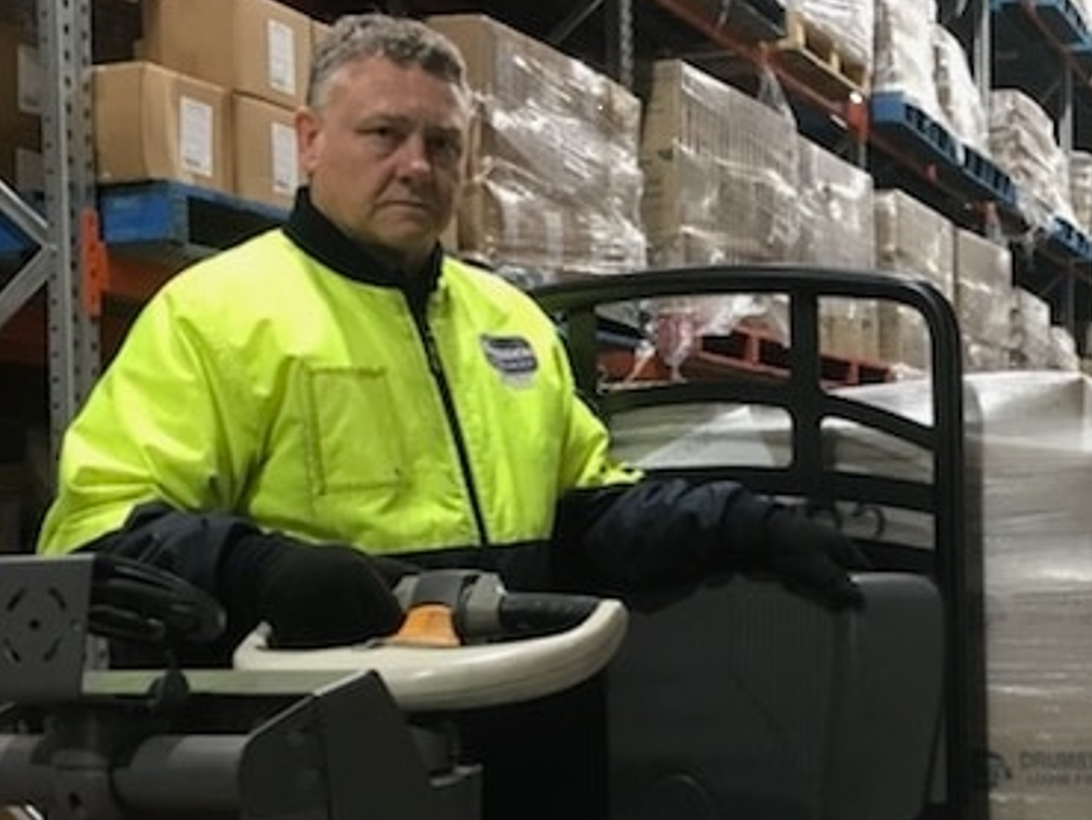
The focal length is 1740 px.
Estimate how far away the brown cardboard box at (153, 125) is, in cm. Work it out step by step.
Opposite edges: (92, 125), (228, 125)
Real size ≈ 22.5 cm
Size in the image = 228 - 92 = 136 px
Distance = focal length * real size / size in the image = 1740 * 22.5 / 136 = 287.9 cm
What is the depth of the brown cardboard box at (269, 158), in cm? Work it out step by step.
Opposite edges: (262, 99), (265, 205)
Real size ≈ 18.9 cm
Size in the image = sqrt((265 - 262)^2 + (205 - 99)^2) = 106 px
Distance = focal length * real size / size in the image = 1740 * 18.9 / 106 = 310.2 cm
